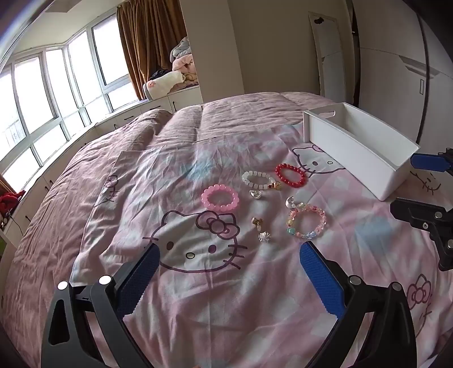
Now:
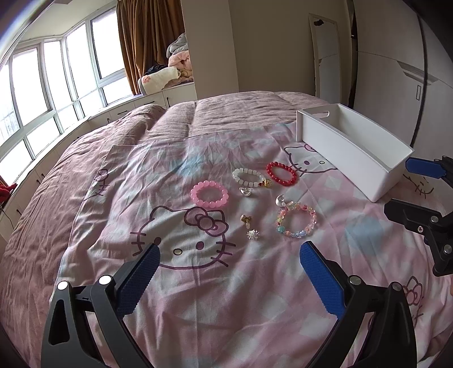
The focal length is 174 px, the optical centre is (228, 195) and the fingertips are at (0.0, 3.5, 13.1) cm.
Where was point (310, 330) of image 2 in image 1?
[321, 330]
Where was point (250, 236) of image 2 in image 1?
[261, 238]
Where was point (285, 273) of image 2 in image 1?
[296, 275]
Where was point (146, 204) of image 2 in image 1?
[158, 209]
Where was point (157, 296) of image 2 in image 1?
[171, 300]
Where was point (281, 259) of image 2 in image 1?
[292, 260]
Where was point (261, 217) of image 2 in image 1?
[271, 220]
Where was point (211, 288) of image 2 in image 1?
[224, 290]
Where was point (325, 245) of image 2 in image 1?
[335, 245]
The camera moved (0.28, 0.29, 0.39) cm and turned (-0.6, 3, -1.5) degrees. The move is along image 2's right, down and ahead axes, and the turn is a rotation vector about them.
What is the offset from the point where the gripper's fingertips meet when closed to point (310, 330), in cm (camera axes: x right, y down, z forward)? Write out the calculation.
Same point in image 1: (321, 330)
Lens distortion: too large to triangulate
Depth ≈ 15.8 cm
Right of the camera ≈ 10.7 cm
Down from the camera ≈ 17.8 cm
Offset = (right, down, depth) − fingertips = (10.7, 17.8, 15.8) − (0.0, 3.5, 13.1) = (10.7, 14.3, 2.7) cm
Between the fingers? no
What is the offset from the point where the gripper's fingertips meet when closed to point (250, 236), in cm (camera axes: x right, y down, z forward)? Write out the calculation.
Same point in image 1: (261, 238)
Lens distortion: small
With the camera's turn undone = (261, 238) rotated by (0.6, -3, 1.5) degrees = (250, 236)
Shift in x = 250 − 250 = 0 px, too small to triangulate
Depth ≈ 28.1 cm
Right of the camera ≈ 3.7 cm
Down from the camera ≈ 6.7 cm
Offset = (right, down, depth) − fingertips = (3.7, 6.7, 28.1) − (0.0, 3.5, 13.1) = (3.7, 3.2, 15.0) cm
Between the fingers? no
